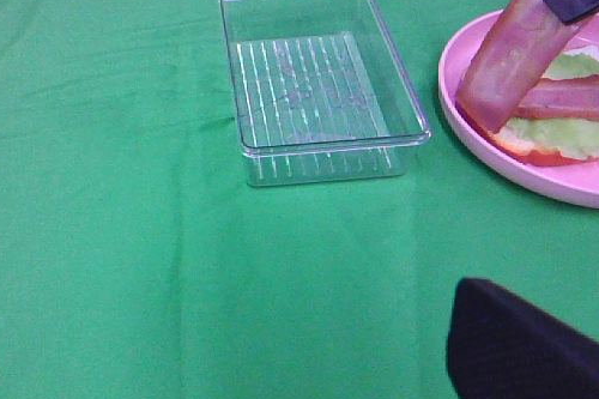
Input: In this wrist-cam shot, is the plate near [575, 182] on the left or the right side of the fingers?
Output: Right.
Input: Along the tool's pointing axis, how far past the tip is the plate near [575, 182]?
Output: Roughly 0.293 m ahead of the tips.
